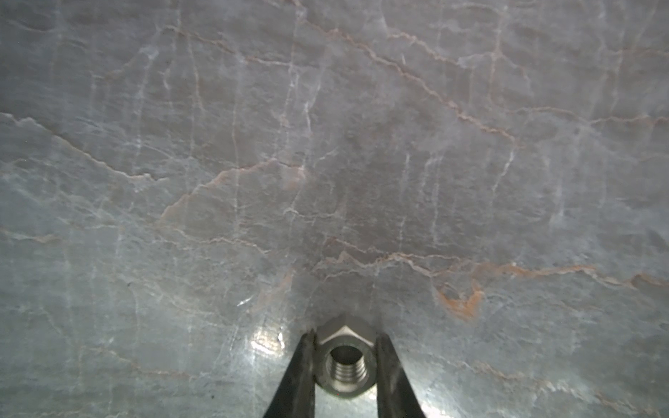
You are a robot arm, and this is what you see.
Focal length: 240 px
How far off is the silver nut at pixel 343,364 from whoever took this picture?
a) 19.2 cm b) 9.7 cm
b

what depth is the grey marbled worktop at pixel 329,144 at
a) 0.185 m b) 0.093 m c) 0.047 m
b

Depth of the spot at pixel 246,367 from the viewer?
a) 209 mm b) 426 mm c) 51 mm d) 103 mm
d

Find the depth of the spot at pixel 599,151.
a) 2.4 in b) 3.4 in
b

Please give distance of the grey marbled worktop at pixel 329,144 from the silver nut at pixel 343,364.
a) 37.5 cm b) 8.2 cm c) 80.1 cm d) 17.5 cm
b

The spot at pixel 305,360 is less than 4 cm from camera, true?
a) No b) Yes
a

